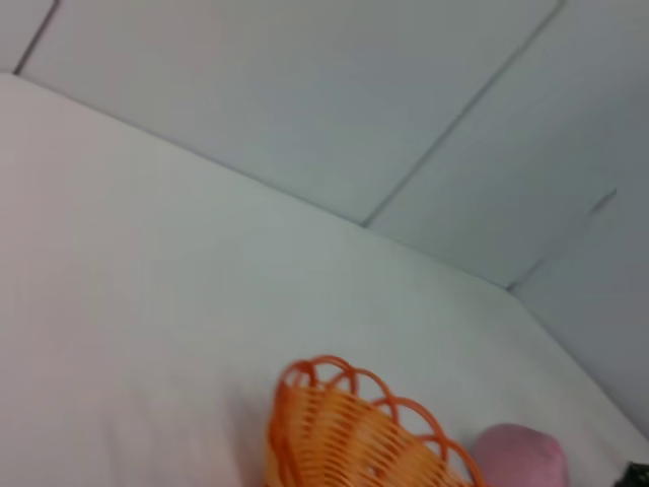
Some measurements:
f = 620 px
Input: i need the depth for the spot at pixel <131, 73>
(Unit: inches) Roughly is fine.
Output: Around 17 in
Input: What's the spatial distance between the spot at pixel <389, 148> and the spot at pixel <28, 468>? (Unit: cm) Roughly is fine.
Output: Around 44 cm
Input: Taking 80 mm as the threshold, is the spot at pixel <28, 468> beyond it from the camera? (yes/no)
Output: Yes
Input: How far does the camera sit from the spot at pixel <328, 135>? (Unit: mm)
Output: Around 534 mm
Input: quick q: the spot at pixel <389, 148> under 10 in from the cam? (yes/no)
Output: No
